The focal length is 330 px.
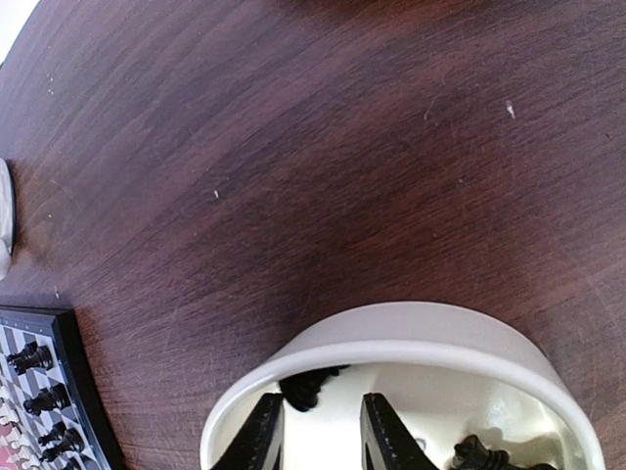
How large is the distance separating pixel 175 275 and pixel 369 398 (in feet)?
0.305

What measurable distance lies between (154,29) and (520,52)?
0.530ft

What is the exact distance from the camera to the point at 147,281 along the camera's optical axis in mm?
139

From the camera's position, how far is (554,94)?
0.263ft

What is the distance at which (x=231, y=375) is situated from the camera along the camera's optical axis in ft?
0.416

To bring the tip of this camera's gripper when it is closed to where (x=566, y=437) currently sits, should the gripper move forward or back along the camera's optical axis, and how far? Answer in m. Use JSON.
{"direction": "back", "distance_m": 0.020}

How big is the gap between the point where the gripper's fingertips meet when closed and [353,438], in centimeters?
2.9

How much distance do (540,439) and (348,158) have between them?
0.379 feet

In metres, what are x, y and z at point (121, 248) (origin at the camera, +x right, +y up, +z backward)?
(-0.097, -0.008, -0.144)

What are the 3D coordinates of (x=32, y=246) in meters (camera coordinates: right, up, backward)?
(-0.215, -0.011, -0.186)

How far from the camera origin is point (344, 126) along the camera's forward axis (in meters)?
0.104

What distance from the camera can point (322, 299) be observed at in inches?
4.36

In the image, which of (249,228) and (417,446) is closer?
(417,446)

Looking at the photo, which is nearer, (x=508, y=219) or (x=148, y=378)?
(x=508, y=219)

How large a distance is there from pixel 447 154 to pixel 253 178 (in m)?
0.066

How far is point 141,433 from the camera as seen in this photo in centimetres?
15.7

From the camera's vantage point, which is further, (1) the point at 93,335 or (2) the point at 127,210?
(1) the point at 93,335

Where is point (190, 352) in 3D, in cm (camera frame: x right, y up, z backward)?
(-5.7, -5.3, -13.3)

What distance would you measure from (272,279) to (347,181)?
43 mm

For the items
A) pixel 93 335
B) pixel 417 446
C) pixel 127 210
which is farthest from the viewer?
pixel 93 335

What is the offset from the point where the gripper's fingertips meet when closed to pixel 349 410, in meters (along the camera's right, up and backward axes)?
(0.010, -0.009, -0.014)

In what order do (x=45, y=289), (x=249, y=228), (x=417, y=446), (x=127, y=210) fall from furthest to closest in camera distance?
(x=45, y=289) > (x=127, y=210) > (x=249, y=228) > (x=417, y=446)

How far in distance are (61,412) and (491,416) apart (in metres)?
0.270

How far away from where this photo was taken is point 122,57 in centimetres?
14.0

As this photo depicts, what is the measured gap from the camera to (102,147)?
5.78 inches

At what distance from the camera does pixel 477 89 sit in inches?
3.49

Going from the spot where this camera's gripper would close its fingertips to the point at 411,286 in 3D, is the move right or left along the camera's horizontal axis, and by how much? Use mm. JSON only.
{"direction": "right", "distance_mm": 28}
